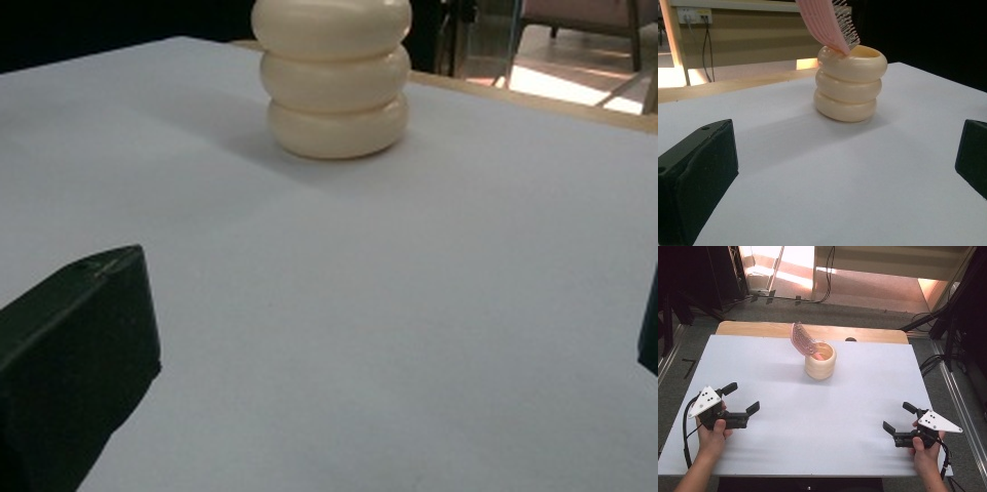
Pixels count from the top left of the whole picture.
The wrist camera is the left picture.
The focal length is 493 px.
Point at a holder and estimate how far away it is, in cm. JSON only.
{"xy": [337, 75], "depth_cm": 30.4}
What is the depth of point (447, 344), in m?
0.196
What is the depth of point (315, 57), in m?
0.298
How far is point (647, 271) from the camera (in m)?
0.230
